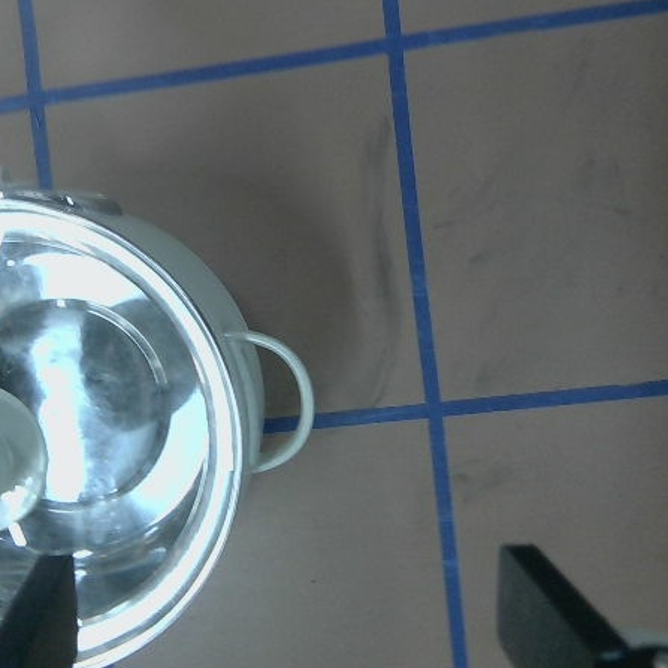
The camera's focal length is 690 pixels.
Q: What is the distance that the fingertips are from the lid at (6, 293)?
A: Distance is 26.9 centimetres.
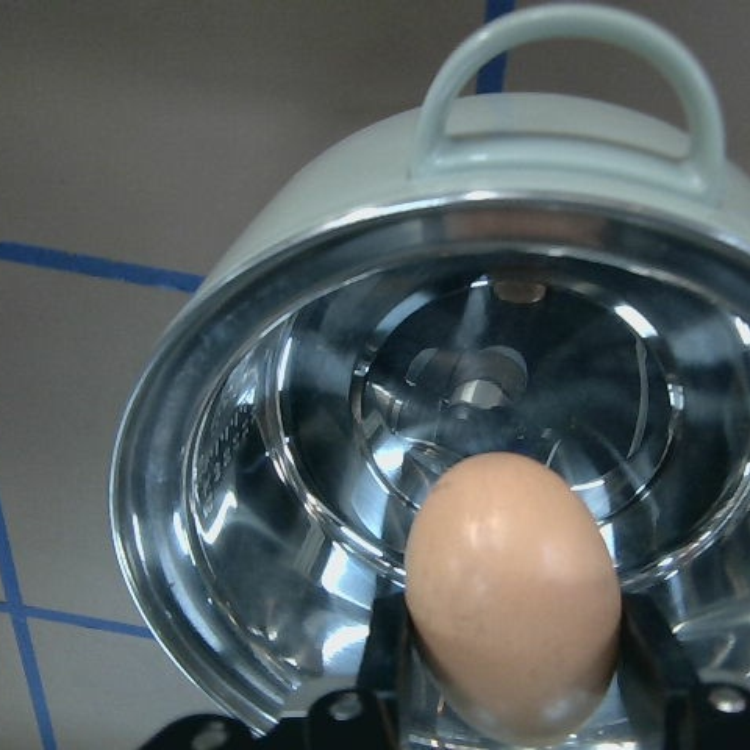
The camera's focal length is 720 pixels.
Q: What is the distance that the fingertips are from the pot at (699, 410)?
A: Distance is 15.3 centimetres.
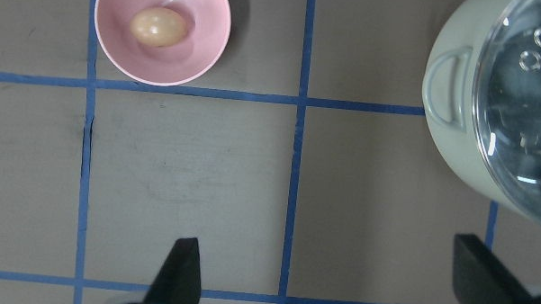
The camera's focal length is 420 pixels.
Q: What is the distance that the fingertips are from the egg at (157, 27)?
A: Distance is 33.9 centimetres.
